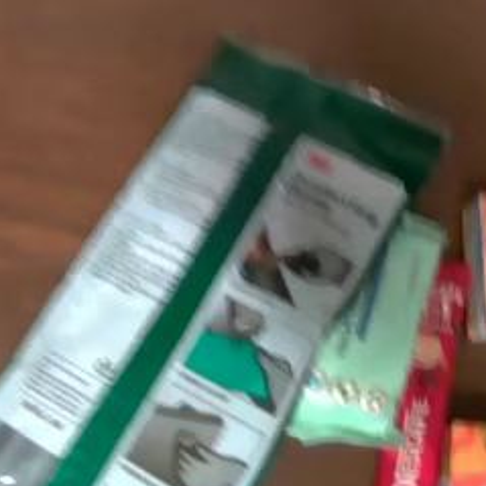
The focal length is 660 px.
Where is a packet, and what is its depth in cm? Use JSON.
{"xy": [110, 450], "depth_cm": 29.3}
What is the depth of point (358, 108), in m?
0.35
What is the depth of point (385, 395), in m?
0.32
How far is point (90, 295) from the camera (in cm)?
32.4
